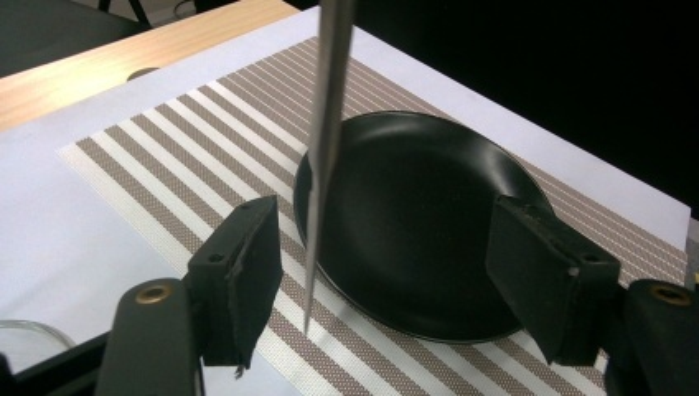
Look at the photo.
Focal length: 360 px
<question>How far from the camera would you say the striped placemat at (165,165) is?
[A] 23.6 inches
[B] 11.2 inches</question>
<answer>[B] 11.2 inches</answer>
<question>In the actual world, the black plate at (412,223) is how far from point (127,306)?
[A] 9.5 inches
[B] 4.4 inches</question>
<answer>[A] 9.5 inches</answer>
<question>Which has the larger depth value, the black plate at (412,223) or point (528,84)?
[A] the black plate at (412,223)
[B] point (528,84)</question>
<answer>[B] point (528,84)</answer>
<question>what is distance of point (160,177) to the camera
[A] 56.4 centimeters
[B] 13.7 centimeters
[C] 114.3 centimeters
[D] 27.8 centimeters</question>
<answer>[D] 27.8 centimeters</answer>
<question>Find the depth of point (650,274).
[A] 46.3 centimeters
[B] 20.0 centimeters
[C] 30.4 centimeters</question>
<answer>[C] 30.4 centimeters</answer>
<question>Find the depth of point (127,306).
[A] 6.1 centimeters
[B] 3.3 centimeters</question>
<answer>[A] 6.1 centimeters</answer>
